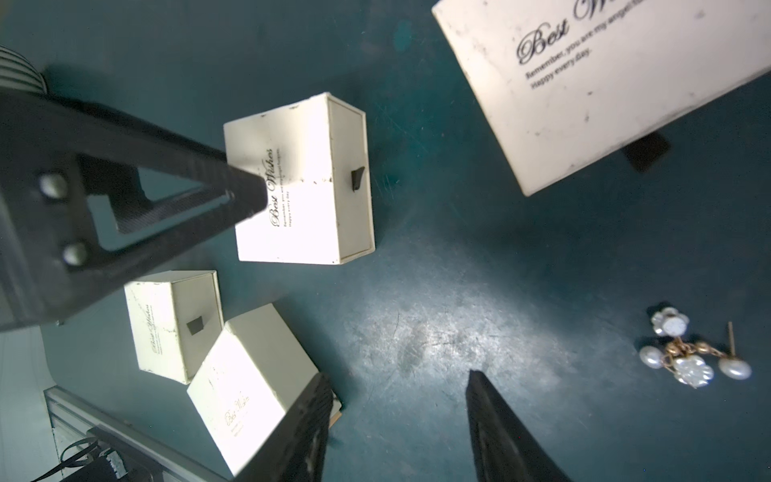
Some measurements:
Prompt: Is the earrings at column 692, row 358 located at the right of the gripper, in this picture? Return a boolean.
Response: true

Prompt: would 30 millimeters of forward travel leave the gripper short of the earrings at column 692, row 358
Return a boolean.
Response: false

